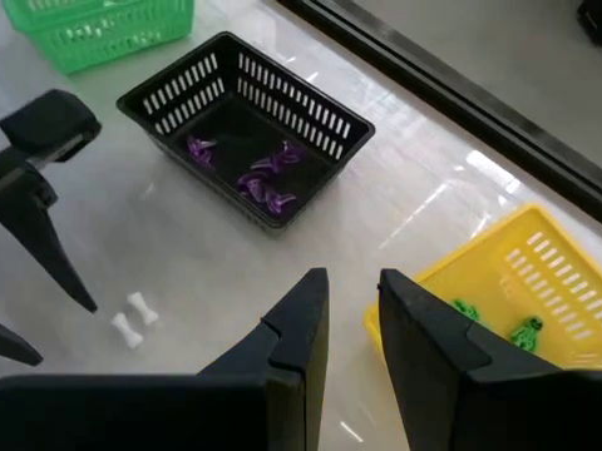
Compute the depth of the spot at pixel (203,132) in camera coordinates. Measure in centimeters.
Approx. 34.7 centimeters

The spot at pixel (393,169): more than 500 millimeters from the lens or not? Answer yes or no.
No

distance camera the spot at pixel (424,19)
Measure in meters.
Approx. 1.832 meters

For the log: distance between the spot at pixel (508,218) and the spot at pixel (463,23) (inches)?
Approx. 76.2 inches

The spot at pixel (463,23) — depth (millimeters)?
Approx. 1836 millimeters

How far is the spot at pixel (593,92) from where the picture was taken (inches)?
Approx. 65.9 inches

